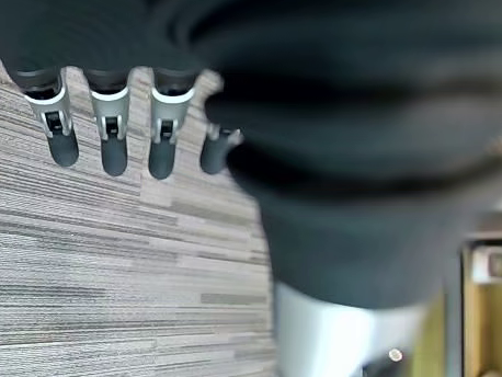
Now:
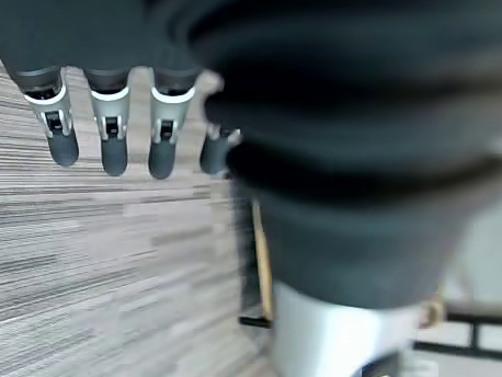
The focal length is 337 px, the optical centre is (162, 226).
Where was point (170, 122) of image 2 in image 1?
on the gripper
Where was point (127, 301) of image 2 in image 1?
[165, 352]
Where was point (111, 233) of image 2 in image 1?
[160, 279]
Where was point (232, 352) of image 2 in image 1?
out of view
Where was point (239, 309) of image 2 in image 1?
out of view
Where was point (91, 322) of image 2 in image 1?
[125, 366]
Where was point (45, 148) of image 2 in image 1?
[115, 188]
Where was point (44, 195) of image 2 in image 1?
[106, 230]
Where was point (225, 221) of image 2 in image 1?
hidden
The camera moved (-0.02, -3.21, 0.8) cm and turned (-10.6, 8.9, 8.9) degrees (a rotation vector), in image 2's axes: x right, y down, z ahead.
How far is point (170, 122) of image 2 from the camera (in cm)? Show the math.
In image 1: it moves with the camera, so can't triangulate
Depth by eye ~ 13.8 cm
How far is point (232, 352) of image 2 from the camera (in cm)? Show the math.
In image 1: out of view, so can't triangulate
Depth by eye ~ 114.2 cm
